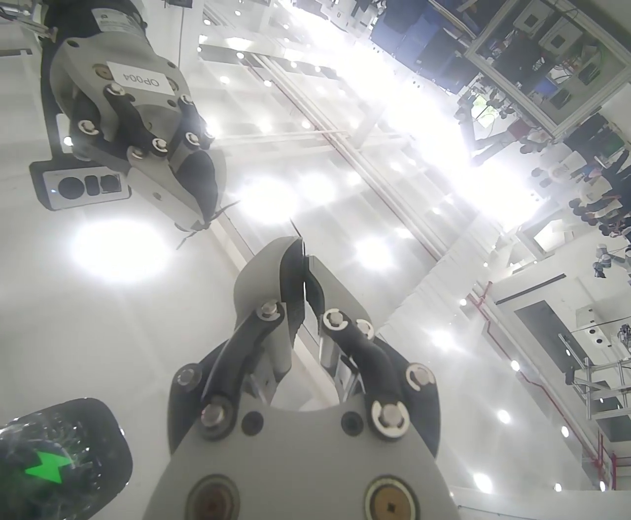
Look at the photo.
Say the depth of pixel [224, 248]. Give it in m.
2.94 m
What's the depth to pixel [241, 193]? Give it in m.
3.22 m
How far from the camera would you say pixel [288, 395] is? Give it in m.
2.38 m
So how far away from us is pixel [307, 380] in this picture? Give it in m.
2.42 m
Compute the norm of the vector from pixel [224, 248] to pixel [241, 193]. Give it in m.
0.84 m
